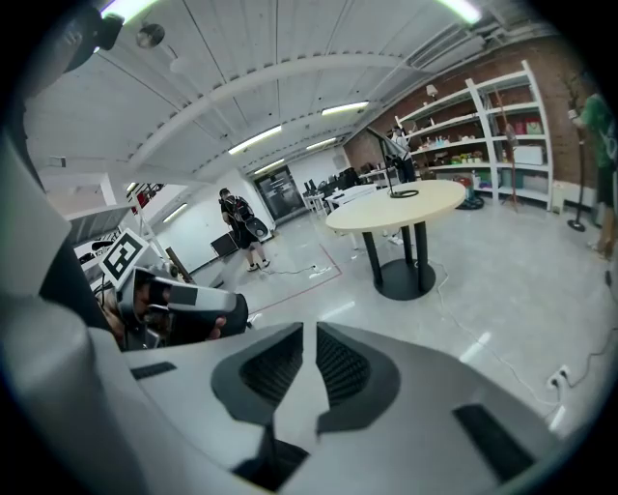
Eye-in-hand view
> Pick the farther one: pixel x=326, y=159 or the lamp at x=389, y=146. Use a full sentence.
Between pixel x=326, y=159 and the lamp at x=389, y=146, the one lying at greater depth is pixel x=326, y=159.
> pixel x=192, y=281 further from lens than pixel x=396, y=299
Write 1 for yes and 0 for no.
1
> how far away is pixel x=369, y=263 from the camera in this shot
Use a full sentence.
Relative to the camera, pixel x=369, y=263 sits at a depth of 5.2 feet.
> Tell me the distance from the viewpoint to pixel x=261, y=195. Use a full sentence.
Pixel x=261, y=195 is at a depth of 16.5 feet.
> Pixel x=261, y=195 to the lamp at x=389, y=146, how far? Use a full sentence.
The 3D distance between pixel x=261, y=195 and the lamp at x=389, y=146 comes to 16.8 feet.
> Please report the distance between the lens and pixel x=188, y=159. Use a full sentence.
The picture puts pixel x=188, y=159 at a depth of 7.3 feet.
